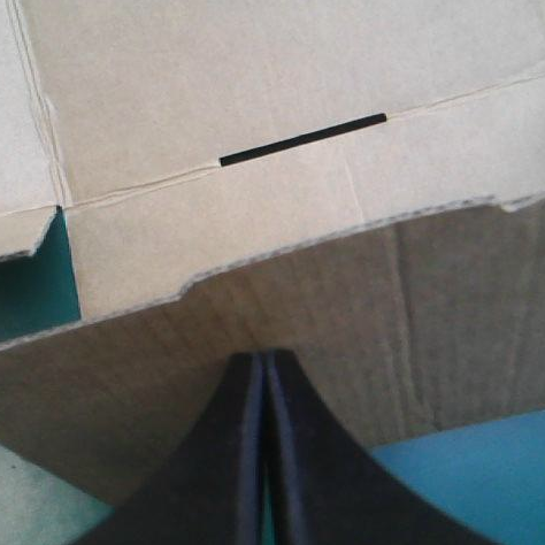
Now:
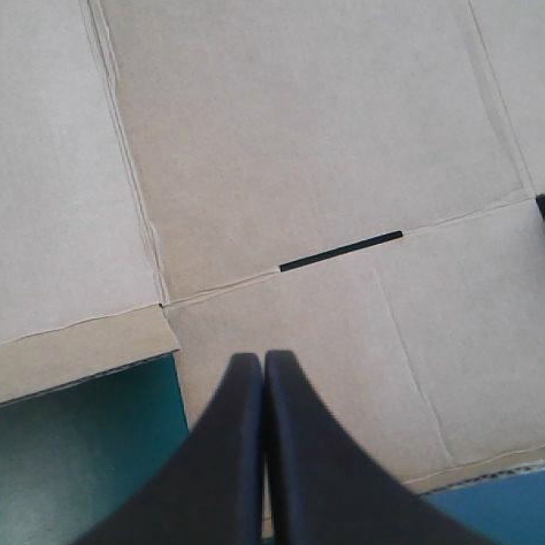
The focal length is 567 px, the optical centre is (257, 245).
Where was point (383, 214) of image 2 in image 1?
[362, 90]
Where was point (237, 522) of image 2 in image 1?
on the gripper
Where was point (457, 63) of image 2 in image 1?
out of view
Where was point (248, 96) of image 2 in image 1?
out of view
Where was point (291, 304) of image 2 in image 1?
[233, 209]
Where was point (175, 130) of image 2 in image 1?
out of view
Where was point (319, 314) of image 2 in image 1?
[269, 223]
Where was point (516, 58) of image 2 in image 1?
out of view
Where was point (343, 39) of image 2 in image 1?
out of view
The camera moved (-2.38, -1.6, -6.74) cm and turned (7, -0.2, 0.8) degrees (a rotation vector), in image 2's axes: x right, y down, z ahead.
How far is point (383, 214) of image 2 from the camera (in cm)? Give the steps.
Match in image 1: (362, 90)
Lens distortion: small
Corrected for the turn = (362, 90) rotated by (-7, 0.2, -0.8) degrees = (360, 161)
Parallax in y = 161 - 214 = -53 px
Pixels from centre = 161 - 245 = -84 px
Depth = (focal length × move down - pixels from centre × move ahead) / parallax = (567 × (-1.6) - (-84) × (-6.74)) / (-53) = (-907.2 - 566.16) / (-53) = -1473.36 / (-53) = 27.8 cm
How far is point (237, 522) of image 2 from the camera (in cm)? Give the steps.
Match in image 1: it moves with the camera, so can't triangulate
Estimated depth ≈ 6.2 cm
